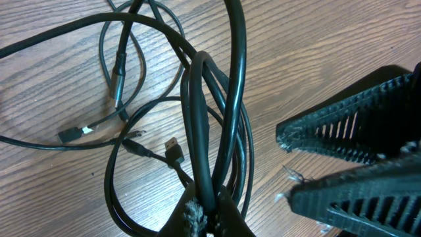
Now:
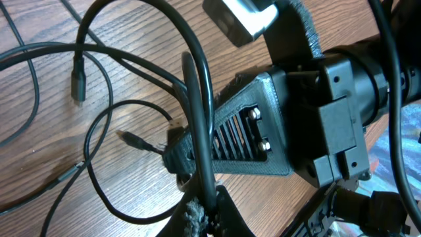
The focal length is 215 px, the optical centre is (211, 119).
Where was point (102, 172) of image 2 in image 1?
[122, 177]
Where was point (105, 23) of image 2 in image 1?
[141, 32]
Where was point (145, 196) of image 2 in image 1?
[160, 206]
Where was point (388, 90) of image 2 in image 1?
out of view
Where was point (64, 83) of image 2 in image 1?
[97, 88]
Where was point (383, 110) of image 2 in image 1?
out of view
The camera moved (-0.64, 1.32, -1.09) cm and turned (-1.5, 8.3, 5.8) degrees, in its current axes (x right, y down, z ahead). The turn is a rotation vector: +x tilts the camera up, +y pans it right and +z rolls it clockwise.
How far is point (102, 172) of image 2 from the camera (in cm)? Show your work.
In image 1: (122, 177)
Lens distortion: small
Without the rotation = (122, 177) rotated by (1.5, -8.3, -5.8) degrees = (91, 186)
Disparity in y = 186 - 172 = 14 px
Pixels from centre = 186 - 119 = 67 px
Depth = (focal length * move down - pixels from centre * move ahead) / disparity = (215 * 1.32 - 67 * (-1.09)) / 14 = (283.8 - (-73.03)) / 14 = 356.83 / 14 = 25.5 cm
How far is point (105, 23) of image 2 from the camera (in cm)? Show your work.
In image 1: (141, 32)
Lens distortion: small
Without the rotation = (141, 32) rotated by (1.5, -8.3, -5.8) degrees = (94, 29)
Disparity in x = 94 - 105 = -11 px
Pixels from centre = 94 - 211 = -117 px
Depth = (focal length * move right - pixels from centre * move ahead) / disparity = (215 * (-0.64) - (-117) * (-1.09)) / (-11) = (-137.6 - 127.53) / (-11) = -265.13 / (-11) = 24.1 cm
